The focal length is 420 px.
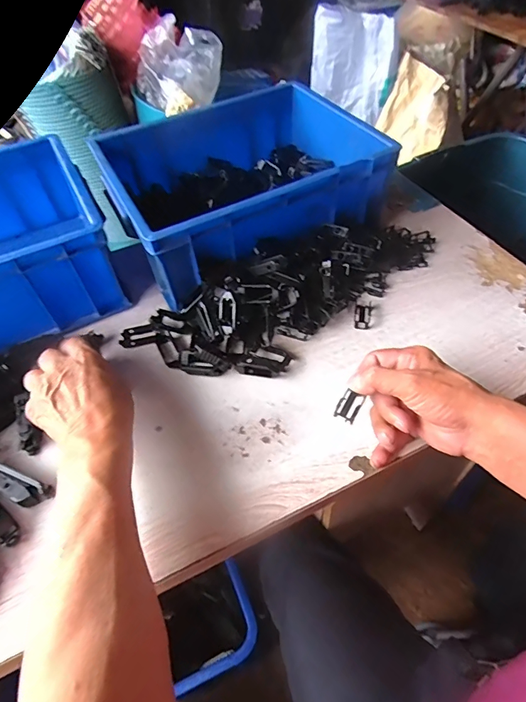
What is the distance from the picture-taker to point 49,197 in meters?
0.646

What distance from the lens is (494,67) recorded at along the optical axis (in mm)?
2077

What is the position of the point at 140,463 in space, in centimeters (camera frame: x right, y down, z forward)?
(-12.3, 11.3, 41.9)

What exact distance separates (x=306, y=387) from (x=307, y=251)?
0.175 metres

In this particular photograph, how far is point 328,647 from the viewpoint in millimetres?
490

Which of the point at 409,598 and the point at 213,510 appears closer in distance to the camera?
the point at 213,510

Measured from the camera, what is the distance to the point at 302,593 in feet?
1.784

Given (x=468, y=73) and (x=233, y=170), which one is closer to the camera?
(x=233, y=170)

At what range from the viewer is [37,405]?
1.244 feet

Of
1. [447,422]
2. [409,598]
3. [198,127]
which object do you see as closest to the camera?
[447,422]

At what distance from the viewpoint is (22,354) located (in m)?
0.481

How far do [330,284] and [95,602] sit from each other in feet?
1.316

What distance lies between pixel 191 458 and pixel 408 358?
231 mm

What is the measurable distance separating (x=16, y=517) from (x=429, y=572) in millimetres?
985

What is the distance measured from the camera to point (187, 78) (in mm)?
1488

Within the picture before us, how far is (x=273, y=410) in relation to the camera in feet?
1.455

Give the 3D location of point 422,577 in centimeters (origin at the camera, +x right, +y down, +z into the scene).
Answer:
(39.1, 55.8, 102.8)

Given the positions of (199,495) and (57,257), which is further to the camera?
(57,257)

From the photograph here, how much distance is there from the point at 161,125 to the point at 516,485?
62.4 centimetres

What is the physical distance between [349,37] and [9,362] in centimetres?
193.2

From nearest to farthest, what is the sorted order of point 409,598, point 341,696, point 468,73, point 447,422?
1. point 447,422
2. point 341,696
3. point 409,598
4. point 468,73

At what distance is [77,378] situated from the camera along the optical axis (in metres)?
0.386

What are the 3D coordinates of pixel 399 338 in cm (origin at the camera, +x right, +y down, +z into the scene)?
(16.1, -1.5, 49.4)
